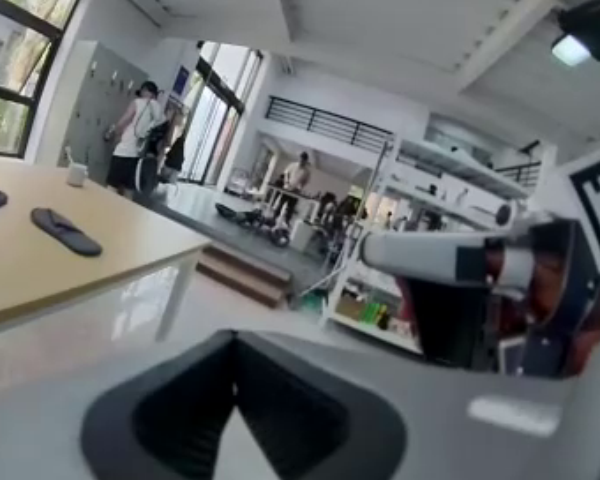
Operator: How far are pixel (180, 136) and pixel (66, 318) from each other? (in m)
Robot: 3.55
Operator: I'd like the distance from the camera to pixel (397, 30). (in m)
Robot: 2.06
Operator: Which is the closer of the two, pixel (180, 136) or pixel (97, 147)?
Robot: pixel (97, 147)
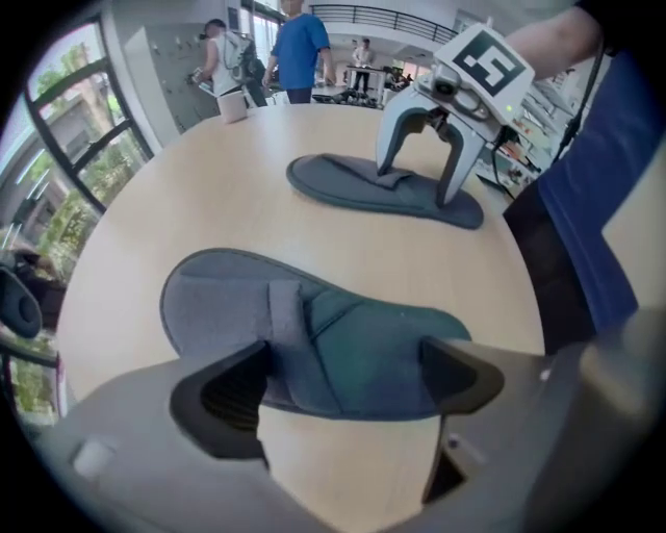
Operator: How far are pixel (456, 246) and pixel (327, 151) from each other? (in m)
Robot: 0.24
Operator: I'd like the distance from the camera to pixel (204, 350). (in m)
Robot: 0.07
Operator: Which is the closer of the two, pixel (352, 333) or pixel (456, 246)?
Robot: pixel (352, 333)
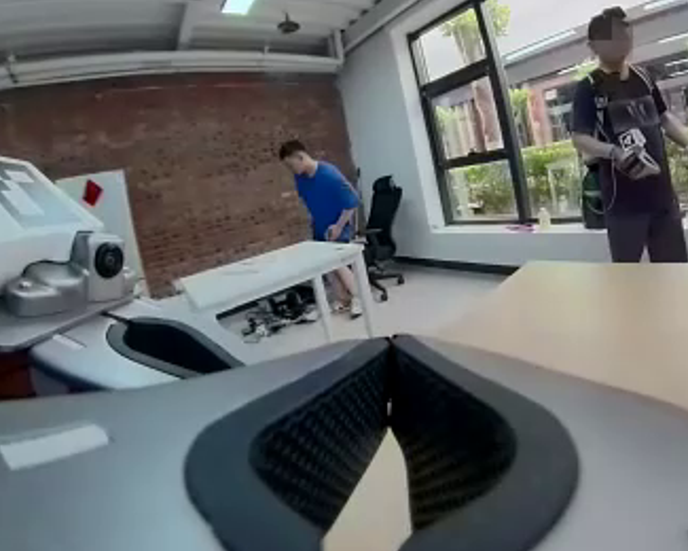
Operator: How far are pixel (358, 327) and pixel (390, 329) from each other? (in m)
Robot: 0.22
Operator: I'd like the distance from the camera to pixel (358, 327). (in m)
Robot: 2.30
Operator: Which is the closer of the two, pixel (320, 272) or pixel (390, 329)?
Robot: pixel (320, 272)
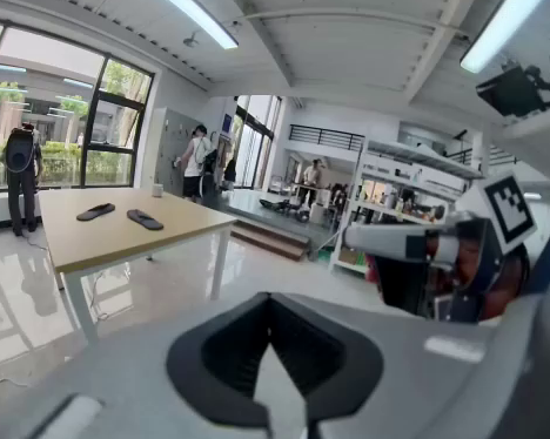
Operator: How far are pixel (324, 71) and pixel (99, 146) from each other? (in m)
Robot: 3.64
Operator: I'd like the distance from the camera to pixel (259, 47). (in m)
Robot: 1.74
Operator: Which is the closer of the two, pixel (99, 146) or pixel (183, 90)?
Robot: pixel (99, 146)
